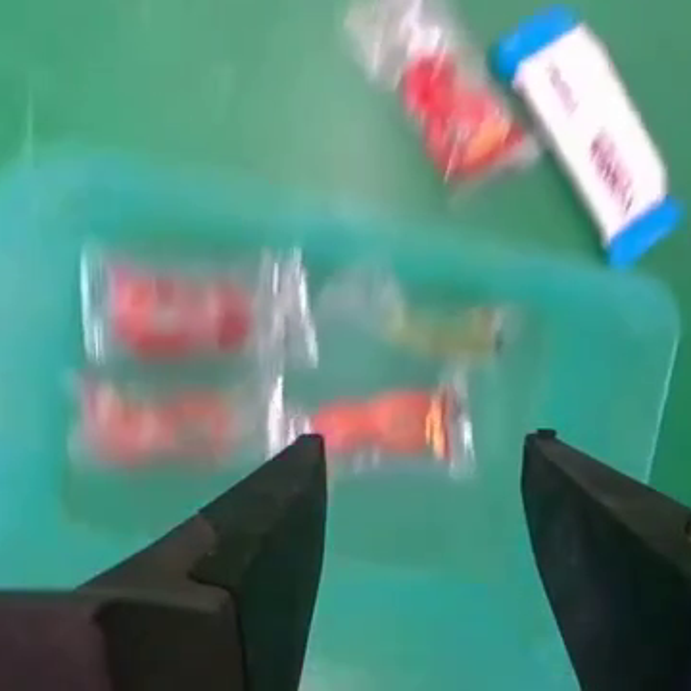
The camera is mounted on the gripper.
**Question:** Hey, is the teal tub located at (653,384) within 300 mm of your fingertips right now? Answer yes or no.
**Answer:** yes

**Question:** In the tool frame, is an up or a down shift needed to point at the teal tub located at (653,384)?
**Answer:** down

